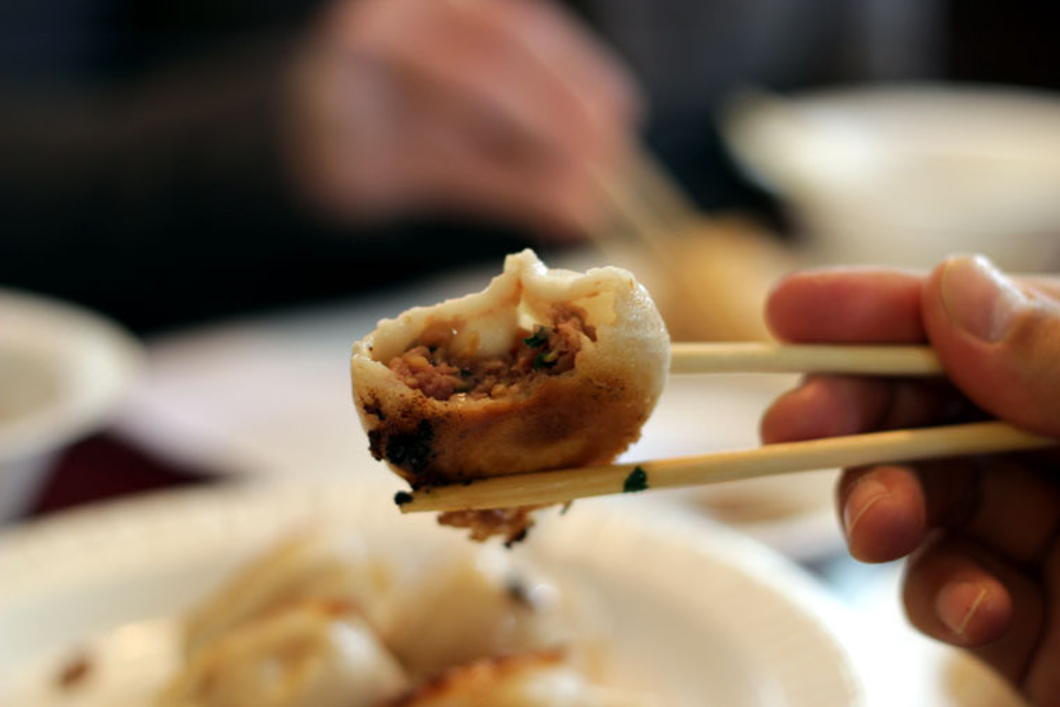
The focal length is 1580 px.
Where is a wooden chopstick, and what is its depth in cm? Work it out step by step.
Pixel: (730, 466)
Edges: (400, 505), (1048, 438)
Size in pixels = sqrt((1048 - 400)^2 + (505 - 438)^2) = 651 px
Real size ≈ 13.2 cm
Distance from the camera = focal length * real size / size in pixels = 1580 * 13.2 / 651 = 32.0 cm
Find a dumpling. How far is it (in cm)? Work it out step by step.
Pixel: (513, 378)
Edges: (363, 423), (664, 333)
Size in pixels = sqrt((664 - 363)^2 + (423 - 333)^2) = 314 px
Real size ≈ 5.9 cm
Distance from the camera = focal length * real size / size in pixels = 1580 * 5.9 / 314 = 29.7 cm
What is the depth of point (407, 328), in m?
0.301
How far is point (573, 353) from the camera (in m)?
0.294
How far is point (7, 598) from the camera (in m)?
0.478
